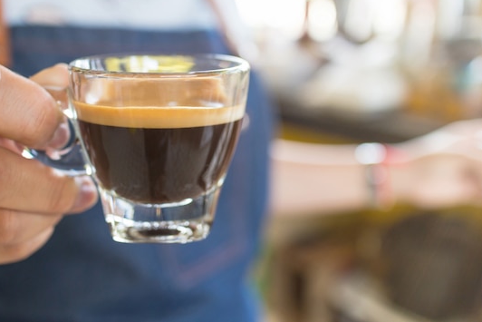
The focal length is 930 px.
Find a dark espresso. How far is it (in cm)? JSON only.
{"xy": [159, 150], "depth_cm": 32.0}
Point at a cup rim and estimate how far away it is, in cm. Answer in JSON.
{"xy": [215, 57], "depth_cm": 35.8}
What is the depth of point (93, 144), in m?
0.326
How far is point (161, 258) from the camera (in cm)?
52.2
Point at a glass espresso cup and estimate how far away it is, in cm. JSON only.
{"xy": [159, 138], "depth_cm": 31.7}
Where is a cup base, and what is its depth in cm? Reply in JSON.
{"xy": [159, 219], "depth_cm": 33.0}
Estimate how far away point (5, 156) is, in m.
0.325
